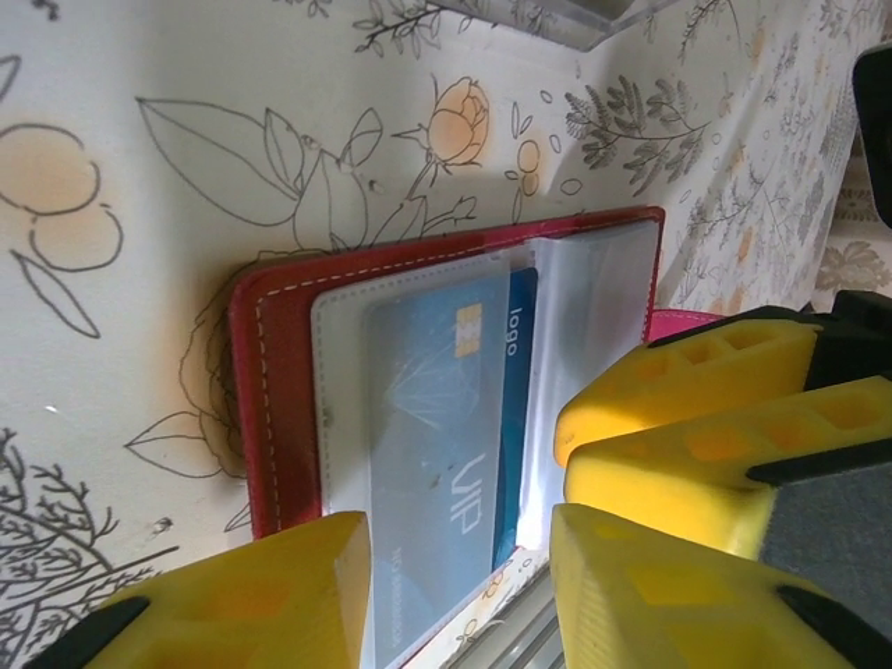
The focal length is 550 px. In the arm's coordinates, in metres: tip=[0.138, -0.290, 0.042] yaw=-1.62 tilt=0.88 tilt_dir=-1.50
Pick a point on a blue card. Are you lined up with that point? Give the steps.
Blue card: pixel (432, 418)
Where the gripper would land if lowered vertically: (379, 488)
Gap right in the image ≈ 0.016 m
Gap up in the image ≈ 0.009 m
Image right, in the arm's axes = (cos(yaw), sin(yaw)) = (cos(-1.62), sin(-1.62)) = (-0.049, -0.999)
Image up, in the arm's axes = (-sin(yaw), cos(yaw)) = (0.999, -0.049)
Move = gap right × image right + gap up × image up = 0.016 × (-0.049, -0.999) + 0.009 × (0.999, -0.049) = (0.008, -0.016) m
Goal = tip + move = (0.138, -0.290) + (0.008, -0.016) = (0.146, -0.306) m
Distance to move = √(0.008² + (-0.016)²) = 0.018 m
Lined up (within 0.02 m)? 0.018 < 0.02, so yes
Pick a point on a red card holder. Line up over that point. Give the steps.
Red card holder: pixel (272, 404)
Where the gripper would land if lowered vertically: (379, 488)
Gap right in the image ≈ -0.019 m
Gap up in the image ≈ 0.026 m
Image right, in the arm's axes = (cos(yaw), sin(yaw)) = (cos(-1.62), sin(-1.62)) = (-0.049, -0.999)
Image up, in the arm's axes = (-sin(yaw), cos(yaw)) = (0.999, -0.049)
Move = gap right × image right + gap up × image up = -0.019 × (-0.049, -0.999) + 0.026 × (0.999, -0.049) = (0.027, 0.018) m
Goal = tip + move = (0.138, -0.290) + (0.027, 0.018) = (0.165, -0.272) m
Distance to move = √(0.027² + 0.018²) = 0.032 m
Lined up before moving (within 0.02 m)? 0.032 ≥ 0.02, so no
